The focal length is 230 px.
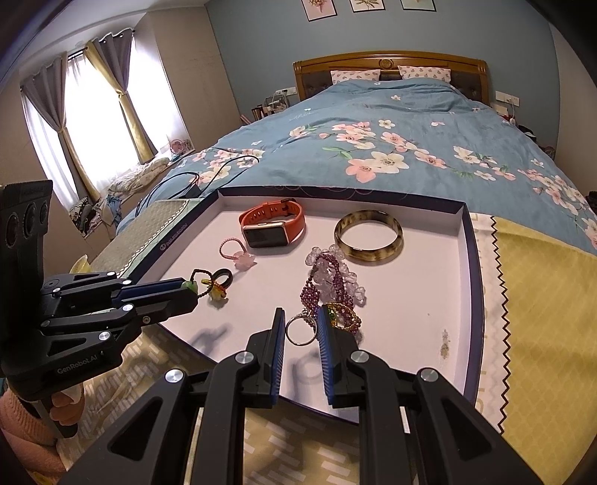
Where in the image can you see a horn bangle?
[369,237]

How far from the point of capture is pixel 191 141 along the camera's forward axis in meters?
2.019

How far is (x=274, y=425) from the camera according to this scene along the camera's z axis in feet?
0.360

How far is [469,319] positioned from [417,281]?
0.053 metres

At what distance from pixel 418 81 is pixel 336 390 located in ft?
6.373

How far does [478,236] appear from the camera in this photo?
6.64 inches

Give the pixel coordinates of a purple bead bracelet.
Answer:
(336, 283)

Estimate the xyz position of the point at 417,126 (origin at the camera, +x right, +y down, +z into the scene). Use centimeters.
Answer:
(44.6, -49.9, 67.9)

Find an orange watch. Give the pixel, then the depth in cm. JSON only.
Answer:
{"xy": [272, 223], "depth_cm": 20.6}

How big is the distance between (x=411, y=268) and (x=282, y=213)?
0.150 m

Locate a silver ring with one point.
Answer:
(298, 329)

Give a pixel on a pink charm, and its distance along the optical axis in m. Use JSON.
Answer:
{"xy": [236, 254], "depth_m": 0.210}

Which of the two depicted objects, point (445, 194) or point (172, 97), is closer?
point (445, 194)

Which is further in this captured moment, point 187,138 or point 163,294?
point 187,138

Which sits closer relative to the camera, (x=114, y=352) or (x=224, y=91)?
(x=114, y=352)

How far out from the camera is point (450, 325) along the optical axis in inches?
4.96

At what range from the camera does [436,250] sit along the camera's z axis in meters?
0.174

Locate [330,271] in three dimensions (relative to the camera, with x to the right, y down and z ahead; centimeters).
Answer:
(2.2, 0.9, 16.0)

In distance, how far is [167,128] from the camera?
1.987 meters

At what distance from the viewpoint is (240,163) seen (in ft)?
2.583

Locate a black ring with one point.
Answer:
[223, 276]

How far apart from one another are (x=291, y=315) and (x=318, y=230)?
0.095m

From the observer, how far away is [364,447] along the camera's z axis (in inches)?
1.78
